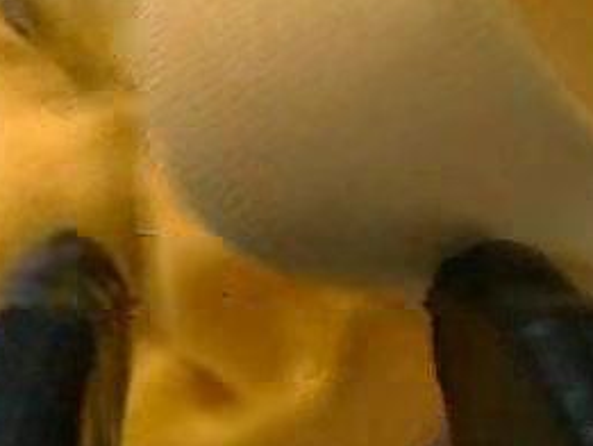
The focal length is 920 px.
Operator: At what distance from the camera does the surface at (294,340) appear?
Robot: The depth is 12.0 cm.
Operator: the camera and the surface at (505,376) more than 5 cm apart? Answer yes or no.
Robot: Yes
Operator: In this picture, how far from the camera is the surface at (444,176)?
Robot: Maybe 8.8 cm.
Operator: Find out if the surface at (376,190) is farther than 5 cm from the camera
Answer yes or no.
Robot: Yes
